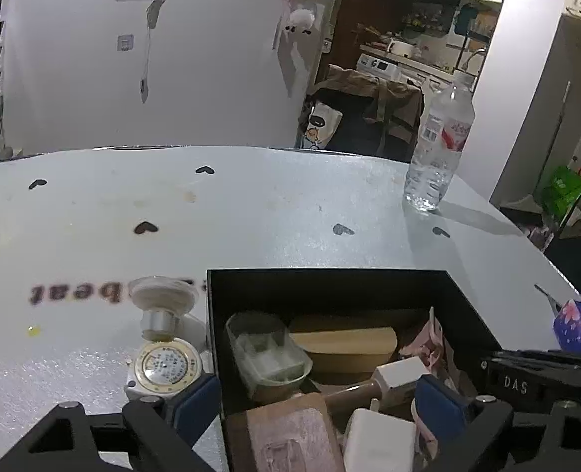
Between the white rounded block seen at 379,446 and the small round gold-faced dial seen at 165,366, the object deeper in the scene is the small round gold-faced dial.
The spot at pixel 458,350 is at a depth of 261 millimeters.
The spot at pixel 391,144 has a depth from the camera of 1350 millimeters.
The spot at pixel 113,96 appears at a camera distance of 1113 millimeters.
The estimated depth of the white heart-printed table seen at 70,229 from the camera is 367 millimeters.
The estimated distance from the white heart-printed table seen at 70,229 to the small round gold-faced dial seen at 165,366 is 235 millimeters.
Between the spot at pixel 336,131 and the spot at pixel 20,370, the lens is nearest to the spot at pixel 20,370.
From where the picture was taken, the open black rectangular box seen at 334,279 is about 272 millimeters away.
